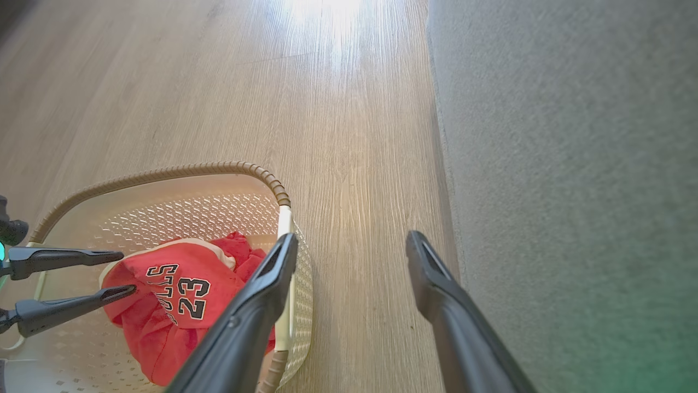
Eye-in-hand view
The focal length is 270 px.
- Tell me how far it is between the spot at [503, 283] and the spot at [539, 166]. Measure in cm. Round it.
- Around 7 cm, point to point.
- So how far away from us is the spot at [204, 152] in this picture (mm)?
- 485 mm, roughly.
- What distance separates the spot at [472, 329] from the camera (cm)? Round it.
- Around 7 cm.
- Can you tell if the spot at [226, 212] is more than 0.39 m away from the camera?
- No.
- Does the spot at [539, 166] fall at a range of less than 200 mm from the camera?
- Yes.
